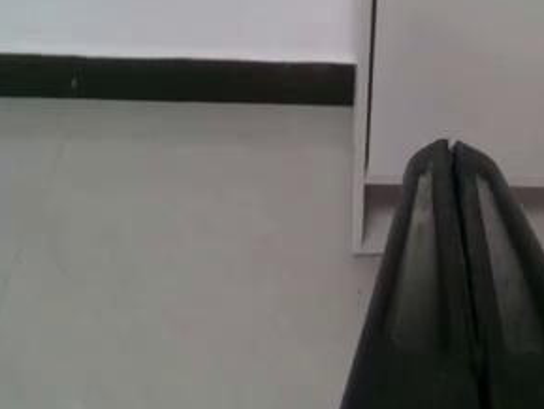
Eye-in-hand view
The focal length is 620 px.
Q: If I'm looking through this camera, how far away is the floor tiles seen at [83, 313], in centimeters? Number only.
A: 77.1
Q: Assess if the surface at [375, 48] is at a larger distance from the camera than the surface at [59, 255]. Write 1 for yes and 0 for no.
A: 0
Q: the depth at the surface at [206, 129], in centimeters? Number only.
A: 92.1
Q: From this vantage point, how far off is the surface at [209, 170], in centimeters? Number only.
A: 88.1
